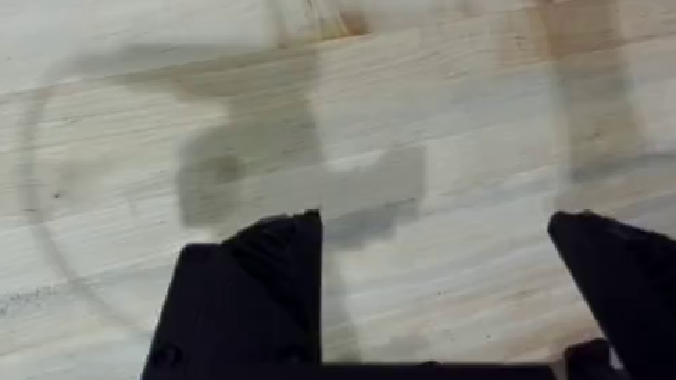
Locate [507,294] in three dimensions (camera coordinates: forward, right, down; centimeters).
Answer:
(46.8, 15.5, 9.6)

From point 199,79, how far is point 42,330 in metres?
0.22

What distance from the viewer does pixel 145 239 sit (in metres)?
0.38

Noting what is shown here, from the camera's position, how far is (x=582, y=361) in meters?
0.49

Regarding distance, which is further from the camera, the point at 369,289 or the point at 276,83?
the point at 369,289

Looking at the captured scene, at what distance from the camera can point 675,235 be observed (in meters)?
0.51

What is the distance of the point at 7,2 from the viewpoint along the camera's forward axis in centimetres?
32.9

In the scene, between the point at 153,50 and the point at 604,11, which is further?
the point at 604,11

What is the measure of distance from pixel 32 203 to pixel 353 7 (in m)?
0.28

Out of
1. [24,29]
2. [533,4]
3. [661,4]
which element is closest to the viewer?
[24,29]

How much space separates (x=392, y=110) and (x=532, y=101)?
0.13 meters

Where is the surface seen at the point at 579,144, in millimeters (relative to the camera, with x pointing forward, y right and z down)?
(461, 217, -41)

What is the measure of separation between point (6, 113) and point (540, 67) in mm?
416

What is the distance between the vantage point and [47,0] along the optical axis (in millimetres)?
335

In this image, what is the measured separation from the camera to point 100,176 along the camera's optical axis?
0.36 m

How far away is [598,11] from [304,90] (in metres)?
0.27

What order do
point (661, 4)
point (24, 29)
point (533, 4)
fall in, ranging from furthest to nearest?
point (661, 4)
point (533, 4)
point (24, 29)

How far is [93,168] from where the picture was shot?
360 millimetres

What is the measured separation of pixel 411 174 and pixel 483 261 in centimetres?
10.8

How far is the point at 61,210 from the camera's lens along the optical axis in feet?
1.18

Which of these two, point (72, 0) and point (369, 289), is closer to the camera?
point (72, 0)

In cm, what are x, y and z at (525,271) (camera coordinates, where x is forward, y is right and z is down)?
(46.9, 17.1, 7.4)

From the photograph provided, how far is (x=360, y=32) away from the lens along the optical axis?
39.3 cm
